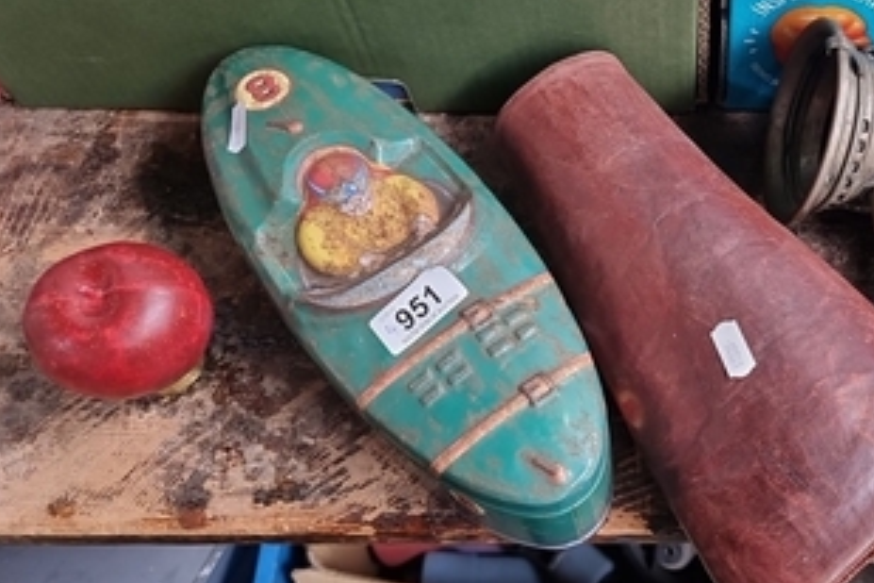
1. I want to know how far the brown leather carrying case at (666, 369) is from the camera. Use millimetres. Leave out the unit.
734
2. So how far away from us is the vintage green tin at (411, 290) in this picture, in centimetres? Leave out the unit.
73.7
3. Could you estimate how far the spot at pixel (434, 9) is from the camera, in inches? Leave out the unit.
31.6
